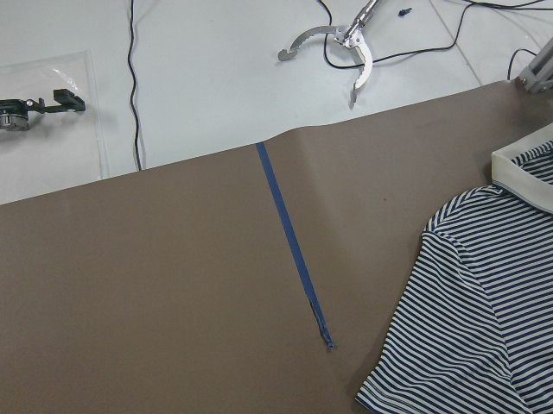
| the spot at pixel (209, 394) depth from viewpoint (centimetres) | 38.8 |
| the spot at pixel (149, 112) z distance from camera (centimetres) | 62.2 |
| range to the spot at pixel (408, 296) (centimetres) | 43.0 |
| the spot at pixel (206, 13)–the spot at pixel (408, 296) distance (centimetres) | 57.9 |
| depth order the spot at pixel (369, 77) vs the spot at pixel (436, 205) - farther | spot at pixel (369, 77) |
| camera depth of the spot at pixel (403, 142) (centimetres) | 50.4 |
